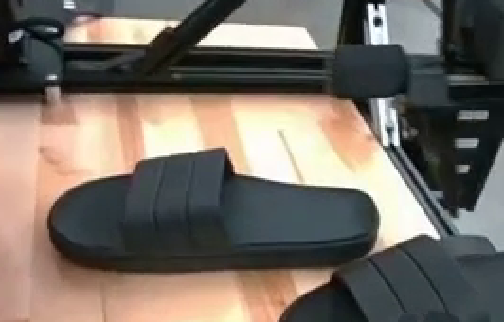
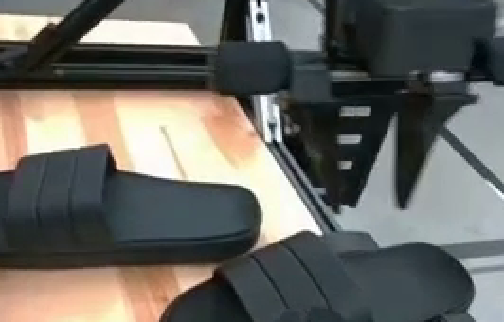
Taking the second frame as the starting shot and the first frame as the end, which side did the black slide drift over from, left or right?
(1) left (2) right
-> (1) left
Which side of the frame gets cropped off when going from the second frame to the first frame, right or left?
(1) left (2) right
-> (2) right
